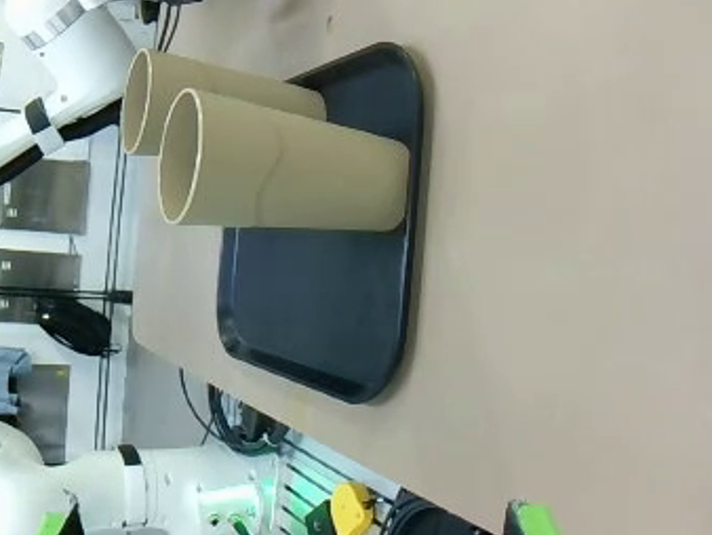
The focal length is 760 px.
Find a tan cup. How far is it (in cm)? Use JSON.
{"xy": [241, 165], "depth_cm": 44.4}
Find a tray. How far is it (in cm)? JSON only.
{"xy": [314, 302], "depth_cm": 63.3}
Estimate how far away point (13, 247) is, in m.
4.158
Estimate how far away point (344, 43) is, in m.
0.609
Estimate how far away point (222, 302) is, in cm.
80.2
